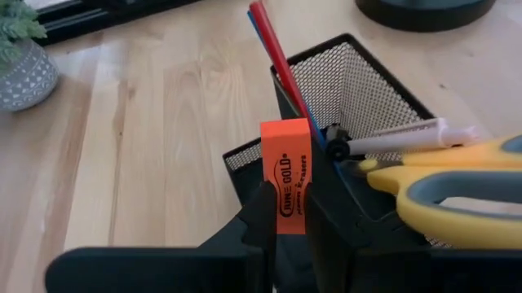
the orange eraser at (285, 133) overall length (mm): 48
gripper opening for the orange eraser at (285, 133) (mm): 18
